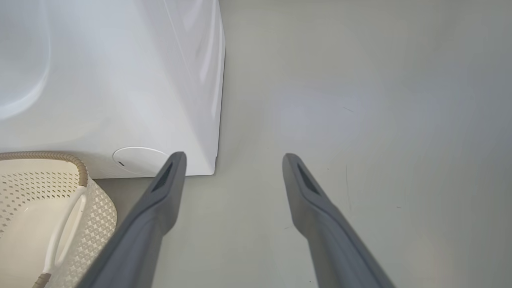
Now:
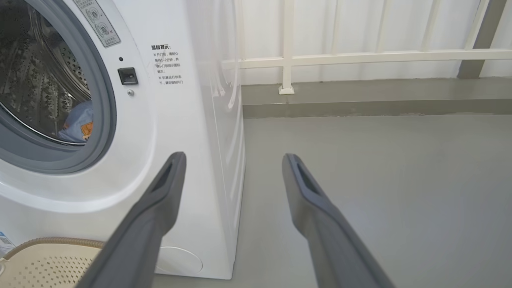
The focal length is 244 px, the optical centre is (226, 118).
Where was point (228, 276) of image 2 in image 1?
[211, 171]
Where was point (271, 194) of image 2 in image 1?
[257, 79]
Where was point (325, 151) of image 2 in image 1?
[322, 23]
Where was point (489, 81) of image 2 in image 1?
out of view
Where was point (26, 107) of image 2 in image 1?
out of view
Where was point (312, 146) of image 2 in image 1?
[306, 19]
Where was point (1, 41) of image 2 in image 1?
out of view
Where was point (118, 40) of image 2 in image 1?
out of view
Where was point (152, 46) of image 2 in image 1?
out of view
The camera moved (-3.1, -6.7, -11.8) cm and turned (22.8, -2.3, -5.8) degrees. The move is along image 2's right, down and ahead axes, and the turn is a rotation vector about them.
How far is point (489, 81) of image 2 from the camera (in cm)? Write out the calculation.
In image 1: out of view, so can't triangulate
Depth by eye: about 98.5 cm
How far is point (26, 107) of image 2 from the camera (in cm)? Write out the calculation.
In image 1: out of view, so can't triangulate
Depth by eye: about 49.4 cm
